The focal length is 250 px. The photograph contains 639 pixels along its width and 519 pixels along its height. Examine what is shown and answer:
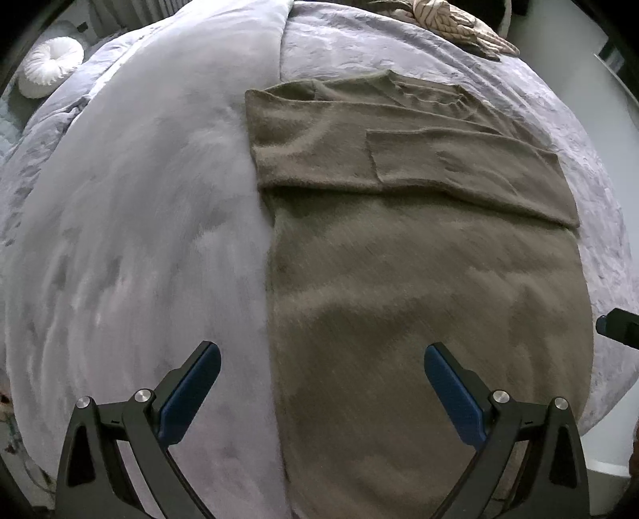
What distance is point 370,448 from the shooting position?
5.72 inches

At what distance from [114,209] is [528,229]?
1.455ft

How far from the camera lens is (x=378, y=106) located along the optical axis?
0.792ft

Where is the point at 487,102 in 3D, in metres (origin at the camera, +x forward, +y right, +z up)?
(0.267, 0.281, 0.284)

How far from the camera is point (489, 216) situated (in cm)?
19.7

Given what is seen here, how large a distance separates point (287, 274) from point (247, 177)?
10.6 centimetres

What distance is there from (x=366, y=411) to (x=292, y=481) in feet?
0.275

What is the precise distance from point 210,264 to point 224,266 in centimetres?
1.3

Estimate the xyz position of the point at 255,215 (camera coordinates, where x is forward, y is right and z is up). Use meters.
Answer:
(0.201, -0.055, 0.047)

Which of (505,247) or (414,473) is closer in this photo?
(414,473)

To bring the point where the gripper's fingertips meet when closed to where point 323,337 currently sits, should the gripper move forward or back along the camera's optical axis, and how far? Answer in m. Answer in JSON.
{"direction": "forward", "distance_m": 0.036}

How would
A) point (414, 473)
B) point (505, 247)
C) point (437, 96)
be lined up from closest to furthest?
point (414, 473) < point (505, 247) < point (437, 96)

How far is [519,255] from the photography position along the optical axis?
184 millimetres

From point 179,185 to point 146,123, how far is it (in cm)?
13.3

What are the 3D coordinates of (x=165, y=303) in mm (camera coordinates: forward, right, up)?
(170, -124, -26)

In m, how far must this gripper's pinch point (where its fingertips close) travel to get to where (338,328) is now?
0.041

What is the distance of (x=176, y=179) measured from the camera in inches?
7.90

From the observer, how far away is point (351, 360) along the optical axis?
0.536 ft

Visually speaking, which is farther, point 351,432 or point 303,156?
point 303,156

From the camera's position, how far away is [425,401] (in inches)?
6.05

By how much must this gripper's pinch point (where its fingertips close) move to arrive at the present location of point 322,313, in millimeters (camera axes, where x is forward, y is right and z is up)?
(40, 2, 5)

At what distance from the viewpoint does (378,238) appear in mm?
190

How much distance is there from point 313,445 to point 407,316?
118mm

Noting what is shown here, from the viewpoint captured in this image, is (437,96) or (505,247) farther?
(437,96)

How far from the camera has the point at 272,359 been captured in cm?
16.5

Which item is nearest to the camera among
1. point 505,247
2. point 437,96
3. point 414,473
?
point 414,473

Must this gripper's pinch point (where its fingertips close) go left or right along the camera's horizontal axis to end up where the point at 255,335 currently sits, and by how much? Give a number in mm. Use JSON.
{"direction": "left", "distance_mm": 47}
